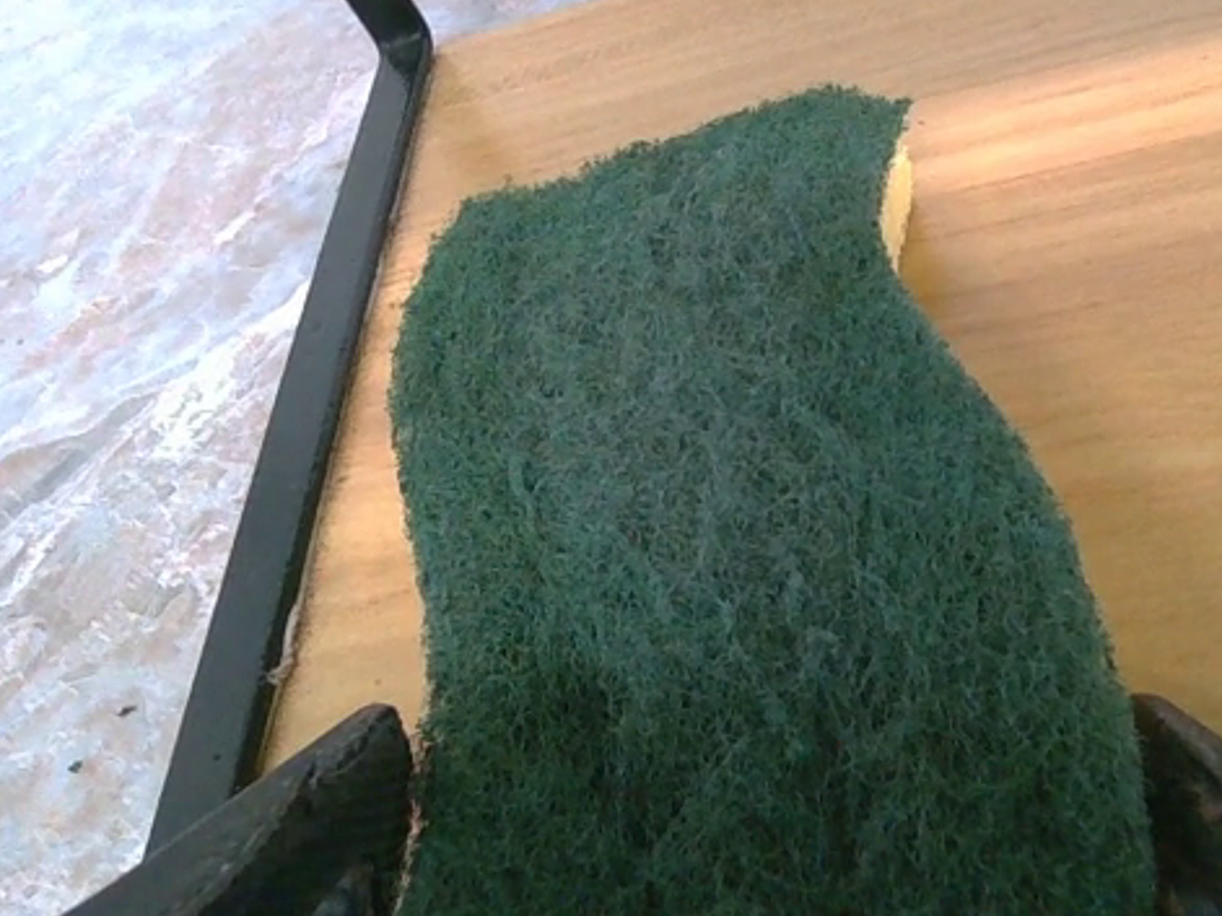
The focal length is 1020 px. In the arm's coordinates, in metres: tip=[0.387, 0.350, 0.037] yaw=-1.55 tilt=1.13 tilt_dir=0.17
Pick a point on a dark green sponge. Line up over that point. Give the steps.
Dark green sponge: pixel (779, 735)
Spot straight below the gripper: (763, 759)
Offset right in the image ≈ 0.003 m
Offset up in the image ≈ 0.001 m
Image right, in the arm's axes = (cos(yaw), sin(yaw)) = (cos(-1.55), sin(-1.55)) = (0.021, -1.000)
Image up, in the arm's axes = (-sin(yaw), cos(yaw)) = (1.000, 0.021)
Move = offset right × image right + offset up × image up = 0.003 × (0.021, -1.000) + 0.001 × (1.000, 0.021) = (0.001, -0.003) m
Goal = tip + move = (0.387, 0.350) + (0.001, -0.003) = (0.388, 0.347) m
Distance to move = √(0.001² + (-0.003)²) = 0.003 m
Lined up before the move (within 0.02 m)? 0.003 < 0.02, so yes
